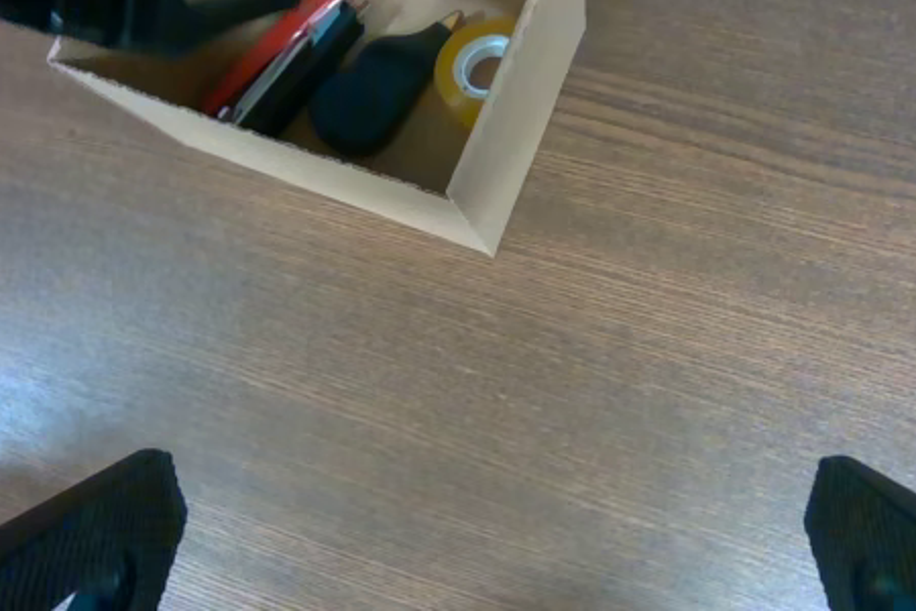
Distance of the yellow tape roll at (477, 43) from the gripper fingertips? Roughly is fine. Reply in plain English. Right now, the yellow tape roll at (477, 43) is 11in from the gripper tips.
